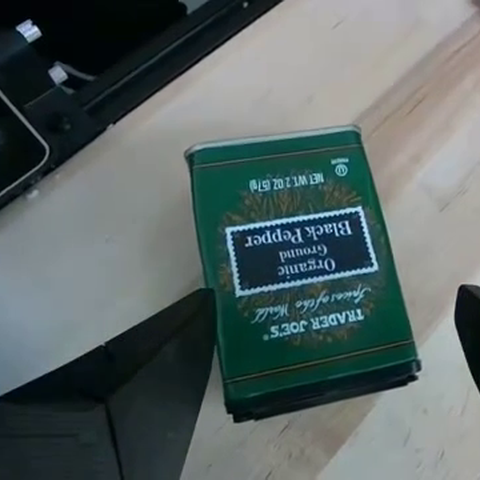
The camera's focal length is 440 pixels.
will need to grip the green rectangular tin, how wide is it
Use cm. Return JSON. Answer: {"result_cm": 5.6}
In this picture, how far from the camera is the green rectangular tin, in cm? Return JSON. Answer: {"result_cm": 12.3}
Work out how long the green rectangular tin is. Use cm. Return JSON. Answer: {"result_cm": 8.2}
